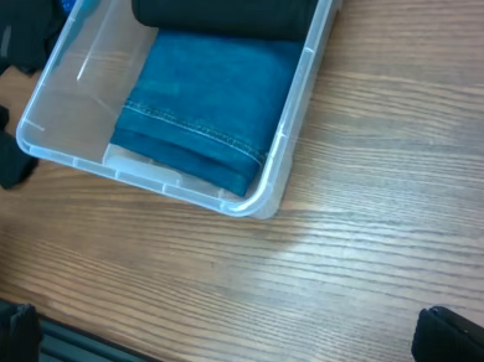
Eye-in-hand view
Counting only the direction the gripper points, the jeans near (197, 122) is ahead of the jaw tips by 35.5 cm.
Relative to the end effector, the jeans near (197, 122) falls on the left.
